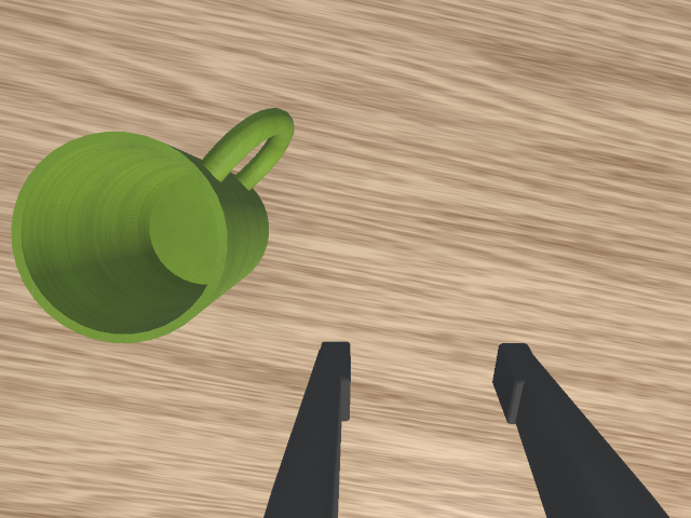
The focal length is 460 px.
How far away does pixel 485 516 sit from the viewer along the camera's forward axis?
0.280 m

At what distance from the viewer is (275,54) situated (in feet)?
0.818

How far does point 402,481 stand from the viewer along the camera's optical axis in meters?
0.276

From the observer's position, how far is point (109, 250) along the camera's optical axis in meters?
0.203

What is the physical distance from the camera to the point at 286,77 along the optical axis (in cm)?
25.1

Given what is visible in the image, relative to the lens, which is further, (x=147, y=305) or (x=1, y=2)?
(x=1, y=2)

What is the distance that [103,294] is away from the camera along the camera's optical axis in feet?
0.584

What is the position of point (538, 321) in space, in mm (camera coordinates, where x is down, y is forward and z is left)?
(36, 270, -112)

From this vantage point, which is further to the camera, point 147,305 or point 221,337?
point 221,337

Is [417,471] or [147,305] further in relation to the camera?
[417,471]

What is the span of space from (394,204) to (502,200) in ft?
0.202

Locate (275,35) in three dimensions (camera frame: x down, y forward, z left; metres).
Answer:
(-0.120, 0.248, 0.037)

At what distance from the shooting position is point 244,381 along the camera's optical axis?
266 millimetres

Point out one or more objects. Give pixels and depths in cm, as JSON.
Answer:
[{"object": "mug", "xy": [144, 228], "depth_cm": 24.4}]

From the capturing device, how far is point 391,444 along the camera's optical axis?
0.273 metres

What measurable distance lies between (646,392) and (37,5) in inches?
15.86

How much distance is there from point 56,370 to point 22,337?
0.026m

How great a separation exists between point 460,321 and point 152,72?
21.8cm
